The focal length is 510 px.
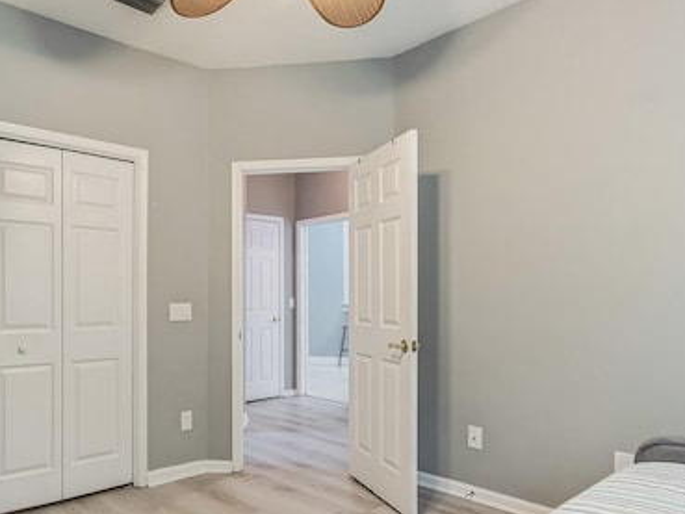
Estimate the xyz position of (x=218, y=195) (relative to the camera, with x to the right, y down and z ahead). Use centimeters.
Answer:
(-83, -39, 330)

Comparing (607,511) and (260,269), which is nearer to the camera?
(607,511)

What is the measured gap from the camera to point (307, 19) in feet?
9.36

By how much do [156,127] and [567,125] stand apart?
2222mm

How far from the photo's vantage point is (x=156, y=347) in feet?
9.70

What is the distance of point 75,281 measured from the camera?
2642 millimetres

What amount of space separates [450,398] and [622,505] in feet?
6.20

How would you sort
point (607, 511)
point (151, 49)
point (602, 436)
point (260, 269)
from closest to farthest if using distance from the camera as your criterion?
point (607, 511) < point (602, 436) < point (151, 49) < point (260, 269)

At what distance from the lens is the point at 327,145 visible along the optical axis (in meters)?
3.36

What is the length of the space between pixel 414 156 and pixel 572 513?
193cm

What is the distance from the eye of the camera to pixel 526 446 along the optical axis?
273cm

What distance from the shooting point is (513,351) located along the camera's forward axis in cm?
283

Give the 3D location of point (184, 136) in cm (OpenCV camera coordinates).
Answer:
(-103, -76, 322)

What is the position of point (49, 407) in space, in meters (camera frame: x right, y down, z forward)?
(-1.59, 0.81, 2.48)

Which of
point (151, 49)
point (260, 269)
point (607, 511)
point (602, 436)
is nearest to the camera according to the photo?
point (607, 511)

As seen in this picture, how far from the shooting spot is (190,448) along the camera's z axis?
3058 mm

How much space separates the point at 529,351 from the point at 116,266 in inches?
90.6

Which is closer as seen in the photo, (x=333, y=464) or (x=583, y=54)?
(x=583, y=54)

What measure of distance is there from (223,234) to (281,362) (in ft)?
9.31

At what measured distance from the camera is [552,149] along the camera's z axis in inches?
109

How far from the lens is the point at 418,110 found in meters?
3.29

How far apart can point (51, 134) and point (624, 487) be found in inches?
111

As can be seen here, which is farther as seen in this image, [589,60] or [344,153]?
[344,153]
